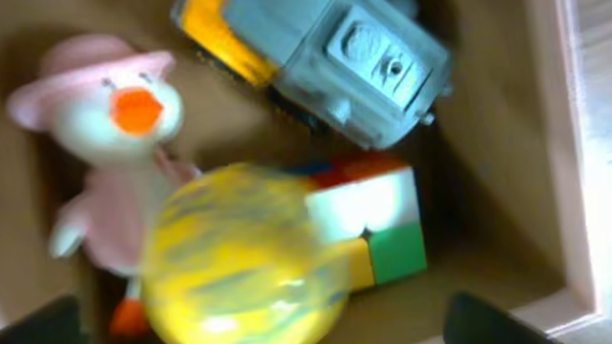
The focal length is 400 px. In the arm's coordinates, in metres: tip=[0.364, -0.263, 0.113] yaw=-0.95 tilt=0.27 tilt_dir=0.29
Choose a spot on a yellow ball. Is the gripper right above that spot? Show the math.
Yellow ball: pixel (242, 263)
Going straight down, the gripper lands at: (257, 259)
Gap right in the picture: about -0.005 m
Gap up in the picture: about -0.002 m
Picture right, in the arm's axes = (cos(yaw), sin(yaw)) = (cos(-0.95), sin(-0.95)) = (0.582, -0.813)
Picture up, in the arm's axes = (-sin(yaw), cos(yaw)) = (0.813, 0.582)
Move = gap right * picture right + gap up * picture up = -0.005 * (0.582, -0.813) + (-0.002) * (0.813, 0.582) = (-0.005, 0.003) m
Target = tip + move = (0.364, -0.263) + (-0.005, 0.003) = (0.359, -0.260) m
Length of the move = sqrt((-0.005)^2 + 0.003^2) = 0.006 m
Lined up (within 0.02 m)? 0.006 < 0.02, so yes
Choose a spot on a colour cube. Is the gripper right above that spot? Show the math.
Colour cube: pixel (382, 227)
Going straight down, the gripper lands at: (257, 259)
Gap right in the picture: about 0.056 m
Gap up in the picture: about -0.004 m
Picture right, in the arm's axes = (cos(yaw), sin(yaw)) = (cos(-0.95), sin(-0.95)) = (0.582, -0.813)
Picture up, in the arm's axes = (-sin(yaw), cos(yaw)) = (0.813, 0.582)
Move = gap right * picture right + gap up * picture up = 0.056 * (0.582, -0.813) + (-0.004) * (0.813, 0.582) = (0.029, -0.048) m
Target = tip + move = (0.364, -0.263) + (0.029, -0.048) = (0.393, -0.311) m
Length of the move = sqrt(0.029^2 + (-0.048)^2) = 0.056 m
Lined up (within 0.02 m)? 0.056 >= 0.02, so no
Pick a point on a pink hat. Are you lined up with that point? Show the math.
Pink hat: pixel (85, 57)
Going straight down, the gripper lands at: (257, 259)
Gap right in the picture: about -0.063 m
Gap up in the picture: about 0.063 m
Picture right, in the arm's axes = (cos(yaw), sin(yaw)) = (cos(-0.95), sin(-0.95)) = (0.582, -0.813)
Picture up, in the arm's axes = (-sin(yaw), cos(yaw)) = (0.813, 0.582)
Move = gap right * picture right + gap up * picture up = -0.063 * (0.582, -0.813) + 0.063 * (0.813, 0.582) = (0.015, 0.088) m
Target = tip + move = (0.364, -0.263) + (0.015, 0.088) = (0.379, -0.175) m
Length of the move = sqrt(0.015^2 + 0.088^2) = 0.089 m
Lined up (within 0.02 m)? 0.089 >= 0.02, so no
